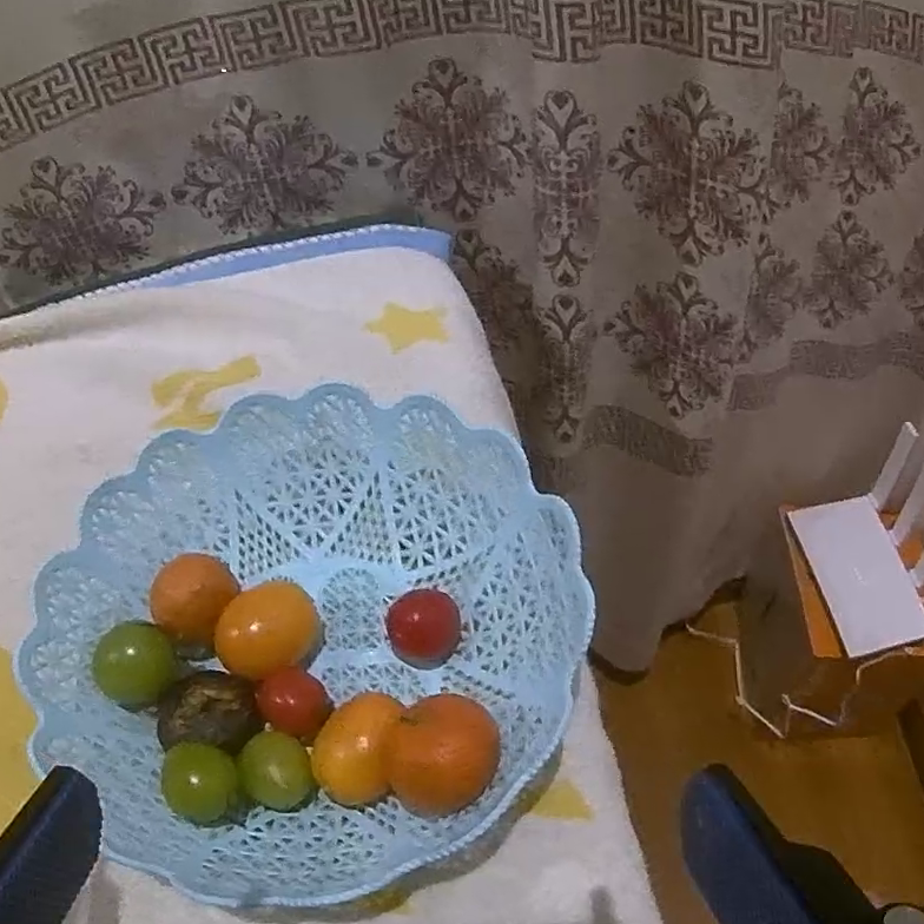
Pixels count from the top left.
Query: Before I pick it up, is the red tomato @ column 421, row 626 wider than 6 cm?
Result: no
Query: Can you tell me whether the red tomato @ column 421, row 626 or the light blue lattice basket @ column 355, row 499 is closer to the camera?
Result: the red tomato
